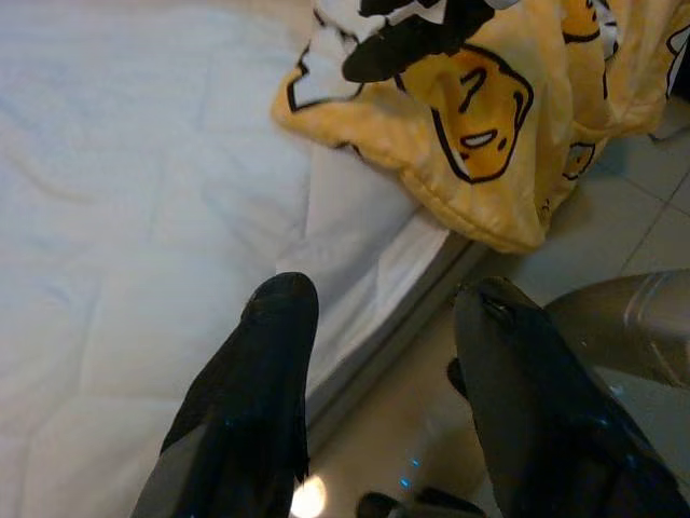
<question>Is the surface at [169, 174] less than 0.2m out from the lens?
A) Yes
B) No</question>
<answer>B) No</answer>
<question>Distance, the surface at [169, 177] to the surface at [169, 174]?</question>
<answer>0.3cm</answer>
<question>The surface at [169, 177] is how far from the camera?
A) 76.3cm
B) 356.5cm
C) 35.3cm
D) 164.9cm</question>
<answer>C) 35.3cm</answer>
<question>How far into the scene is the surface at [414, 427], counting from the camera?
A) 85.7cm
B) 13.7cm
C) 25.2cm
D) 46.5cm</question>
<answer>A) 85.7cm</answer>
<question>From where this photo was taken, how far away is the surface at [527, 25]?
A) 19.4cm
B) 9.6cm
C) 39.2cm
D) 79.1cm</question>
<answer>C) 39.2cm</answer>
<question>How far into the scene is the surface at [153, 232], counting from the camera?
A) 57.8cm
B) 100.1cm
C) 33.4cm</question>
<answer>C) 33.4cm</answer>
